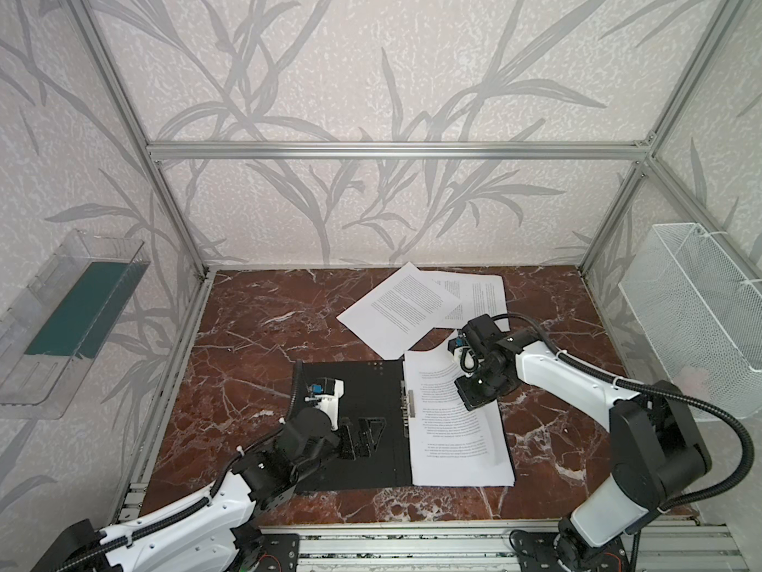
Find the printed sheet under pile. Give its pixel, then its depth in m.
(398, 314), 1.124 m
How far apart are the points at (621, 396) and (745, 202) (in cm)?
55.4
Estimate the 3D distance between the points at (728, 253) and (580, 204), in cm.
42.5
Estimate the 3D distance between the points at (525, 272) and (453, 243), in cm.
24.0
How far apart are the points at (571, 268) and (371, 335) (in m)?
0.677
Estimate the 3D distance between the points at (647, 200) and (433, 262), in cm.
57.9
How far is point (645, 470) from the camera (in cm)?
45.7
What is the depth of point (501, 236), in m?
1.202
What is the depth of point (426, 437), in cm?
90.4
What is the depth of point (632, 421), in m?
0.463
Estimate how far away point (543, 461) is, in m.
0.874
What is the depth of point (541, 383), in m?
0.614
